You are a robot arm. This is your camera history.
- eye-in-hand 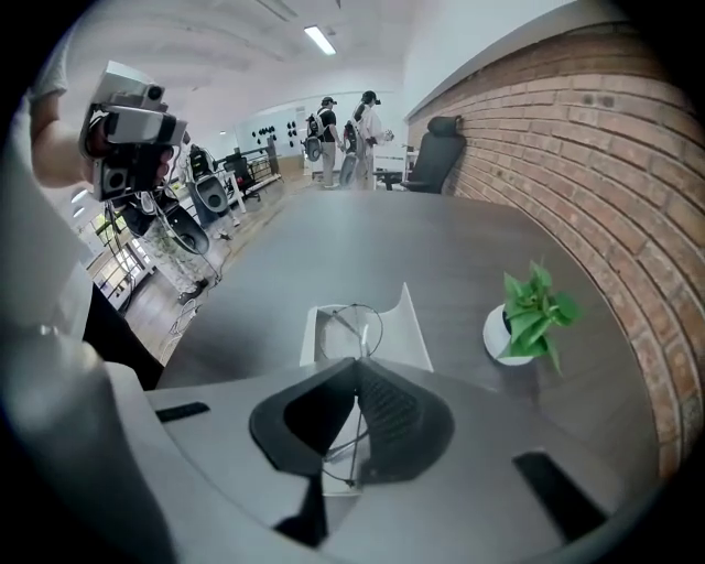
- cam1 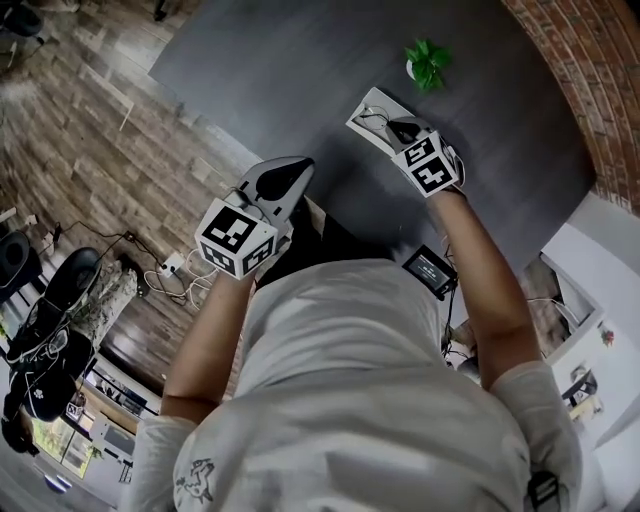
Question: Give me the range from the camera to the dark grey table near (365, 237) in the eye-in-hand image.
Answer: 300 mm, roughly.

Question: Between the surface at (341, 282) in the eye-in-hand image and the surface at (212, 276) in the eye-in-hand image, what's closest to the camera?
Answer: Looks like the surface at (341, 282) in the eye-in-hand image.

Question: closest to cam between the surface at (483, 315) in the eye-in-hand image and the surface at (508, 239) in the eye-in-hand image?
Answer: The surface at (483, 315) in the eye-in-hand image is closer to the camera.

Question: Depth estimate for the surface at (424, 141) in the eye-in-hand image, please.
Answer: It's about 1134 mm away.

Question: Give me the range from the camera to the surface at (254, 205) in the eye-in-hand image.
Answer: Looks like 2864 mm.

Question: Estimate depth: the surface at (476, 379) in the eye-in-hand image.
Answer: About 122 mm from the camera.

